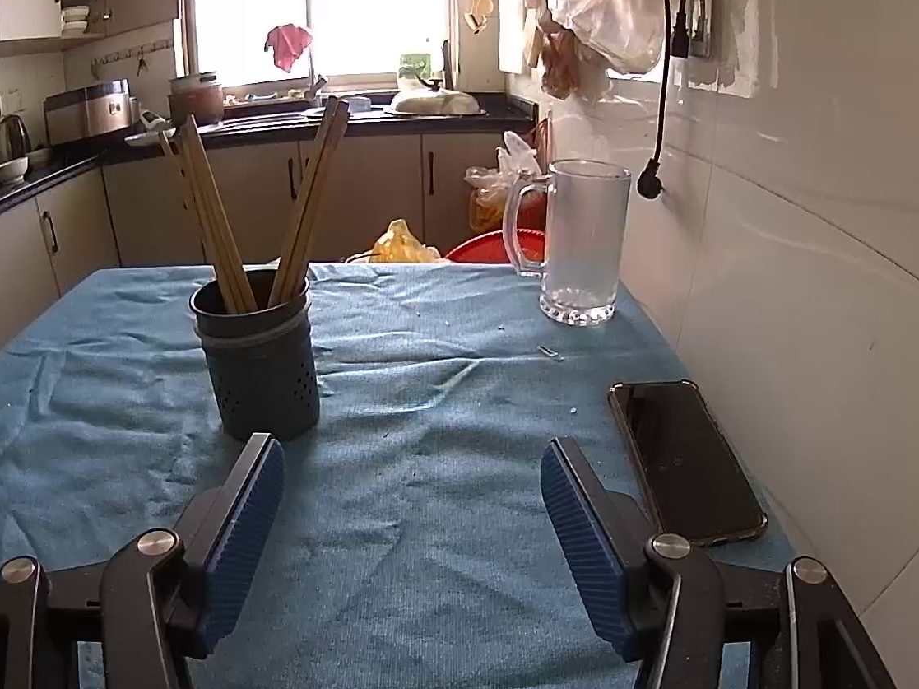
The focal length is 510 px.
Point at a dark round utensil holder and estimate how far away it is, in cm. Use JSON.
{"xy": [257, 357], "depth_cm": 30.8}
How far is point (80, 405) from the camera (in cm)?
36.5
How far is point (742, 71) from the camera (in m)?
0.42
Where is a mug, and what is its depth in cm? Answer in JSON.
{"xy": [586, 193], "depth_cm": 43.1}
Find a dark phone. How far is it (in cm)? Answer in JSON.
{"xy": [696, 487], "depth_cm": 27.5}
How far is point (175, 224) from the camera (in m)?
1.56
